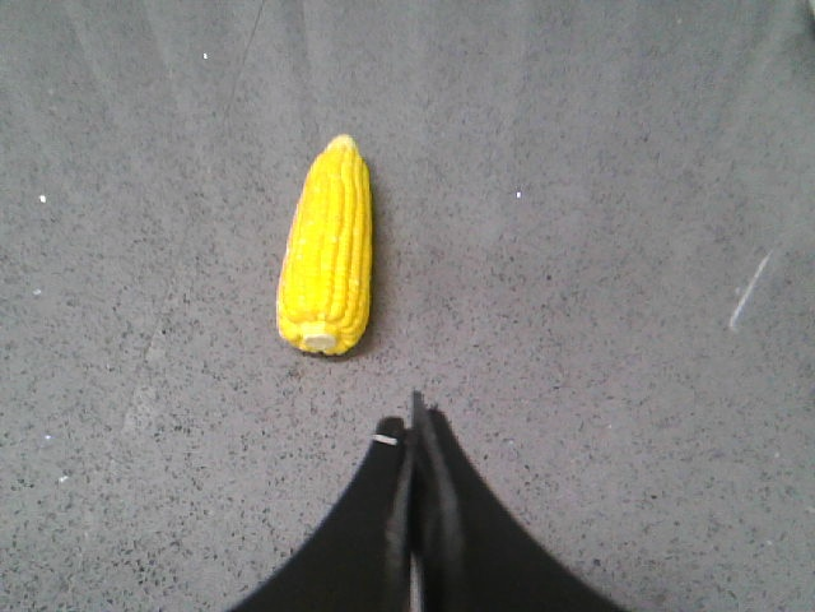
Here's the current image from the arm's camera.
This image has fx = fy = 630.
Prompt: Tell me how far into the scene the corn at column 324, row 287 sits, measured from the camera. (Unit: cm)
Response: ~33.5 centimeters

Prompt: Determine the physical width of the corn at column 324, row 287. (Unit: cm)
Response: ~4.8 centimeters

